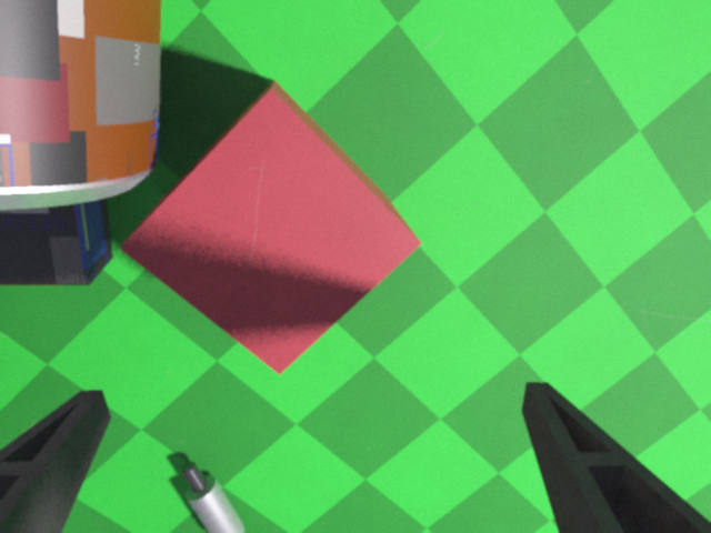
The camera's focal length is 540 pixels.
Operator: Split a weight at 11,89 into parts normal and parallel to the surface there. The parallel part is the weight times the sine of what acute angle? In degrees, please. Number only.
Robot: 36
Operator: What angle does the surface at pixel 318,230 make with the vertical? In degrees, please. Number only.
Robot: 90
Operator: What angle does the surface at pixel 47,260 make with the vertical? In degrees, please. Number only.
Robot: 90
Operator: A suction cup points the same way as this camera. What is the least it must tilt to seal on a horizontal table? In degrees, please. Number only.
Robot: 22
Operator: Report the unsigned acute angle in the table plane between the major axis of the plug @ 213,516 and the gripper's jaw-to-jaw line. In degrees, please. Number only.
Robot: 72
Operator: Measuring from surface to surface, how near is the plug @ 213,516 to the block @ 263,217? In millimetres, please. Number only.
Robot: 69
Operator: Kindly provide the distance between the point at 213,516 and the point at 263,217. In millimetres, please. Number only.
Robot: 129
